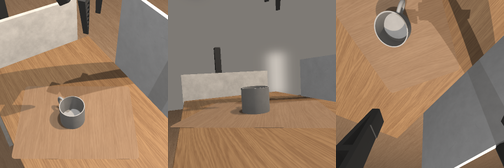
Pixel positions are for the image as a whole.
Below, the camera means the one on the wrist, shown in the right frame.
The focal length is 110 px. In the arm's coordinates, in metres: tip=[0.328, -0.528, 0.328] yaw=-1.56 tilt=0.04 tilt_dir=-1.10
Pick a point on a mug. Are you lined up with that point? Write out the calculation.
Mug: pixel (393, 26)
Where the gripper would land: (430, 37)
Error right in the picture ≈ -0.124 m
Error up in the picture ≈ 0.033 m
Picture right, in the arm's axes = (cos(yaw), sin(yaw)) = (cos(-1.56), sin(-1.56)) = (0.011, -1.000)
Picture up, in the arm's axes = (-sin(yaw), cos(yaw)) = (1.000, 0.011)
Move = error right * picture right + error up * picture up = -0.124 * (0.011, -1.000) + 0.033 * (1.000, 0.011) = (0.032, 0.124) m
Target = tip + move = (0.328, -0.528) + (0.032, 0.124) = (0.360, -0.404) m
Distance to move = sqrt(0.032^2 + 0.124^2) = 0.128 m
Lined up (within 0.02 m)? 0.128 >= 0.02, so no
